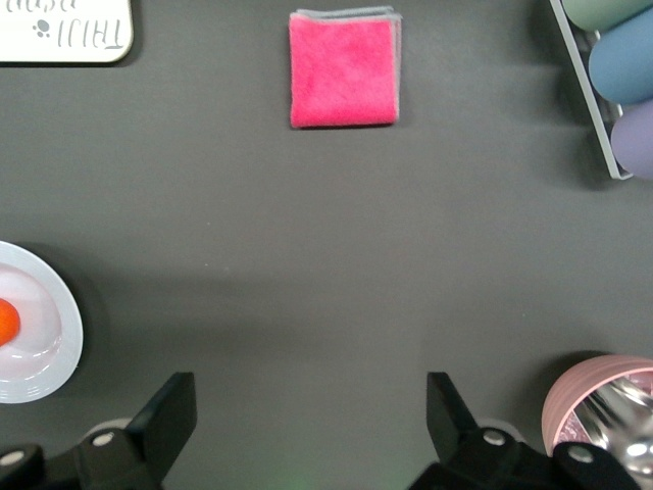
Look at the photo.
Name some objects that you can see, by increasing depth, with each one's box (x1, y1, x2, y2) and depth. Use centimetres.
1. blue cup: [589, 8, 653, 105]; 36.5 cm
2. pink bowl: [542, 355, 653, 455]; 42.6 cm
3. pink cloth: [290, 7, 401, 128]; 43.2 cm
4. white plate: [0, 0, 134, 63]; 45.1 cm
5. orange ball: [0, 299, 20, 346]; 50.2 cm
6. white plate: [0, 242, 83, 403]; 51.5 cm

